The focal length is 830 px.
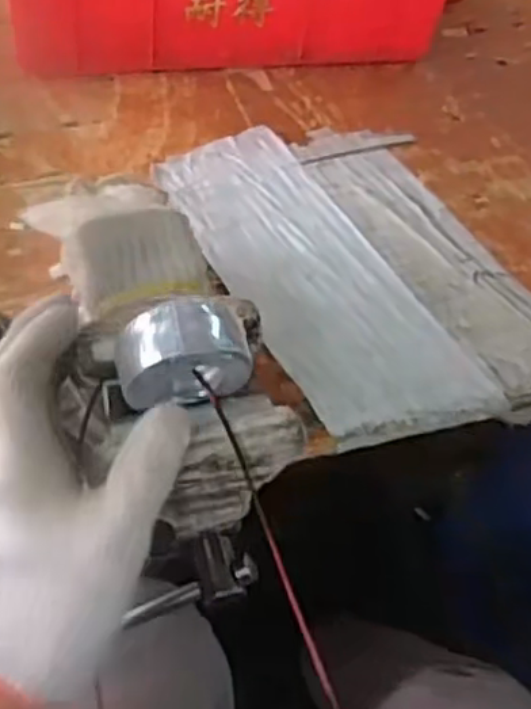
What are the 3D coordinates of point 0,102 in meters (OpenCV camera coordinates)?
(-0.243, -0.231, 0.714)

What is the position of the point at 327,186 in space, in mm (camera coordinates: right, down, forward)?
(50, -142, 695)

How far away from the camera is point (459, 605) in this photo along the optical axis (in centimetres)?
114.6

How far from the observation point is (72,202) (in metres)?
0.54

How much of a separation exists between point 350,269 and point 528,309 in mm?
129

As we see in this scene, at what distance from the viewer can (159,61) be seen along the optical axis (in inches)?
29.08

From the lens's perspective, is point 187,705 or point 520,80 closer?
point 187,705

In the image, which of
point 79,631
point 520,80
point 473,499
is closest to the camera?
point 79,631

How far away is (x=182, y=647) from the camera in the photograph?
670 millimetres

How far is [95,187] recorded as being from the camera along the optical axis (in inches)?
21.98

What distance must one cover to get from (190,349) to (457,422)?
0.886 ft

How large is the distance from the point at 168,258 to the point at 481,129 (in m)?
0.40

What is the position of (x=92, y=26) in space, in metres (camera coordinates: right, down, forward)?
(-0.151, -0.290, 0.685)

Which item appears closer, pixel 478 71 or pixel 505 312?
pixel 505 312

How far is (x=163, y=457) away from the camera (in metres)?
0.38

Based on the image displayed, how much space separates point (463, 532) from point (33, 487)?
2.683 ft

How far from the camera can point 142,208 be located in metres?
0.52

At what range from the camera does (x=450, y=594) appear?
45.73 inches

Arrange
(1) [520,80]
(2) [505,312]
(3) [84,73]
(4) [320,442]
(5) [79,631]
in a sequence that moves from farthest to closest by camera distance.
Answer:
(1) [520,80]
(3) [84,73]
(2) [505,312]
(4) [320,442]
(5) [79,631]

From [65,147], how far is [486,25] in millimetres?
455

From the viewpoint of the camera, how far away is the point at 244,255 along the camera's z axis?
2.103 feet

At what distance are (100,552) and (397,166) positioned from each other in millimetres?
461

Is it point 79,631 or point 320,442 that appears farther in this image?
point 320,442
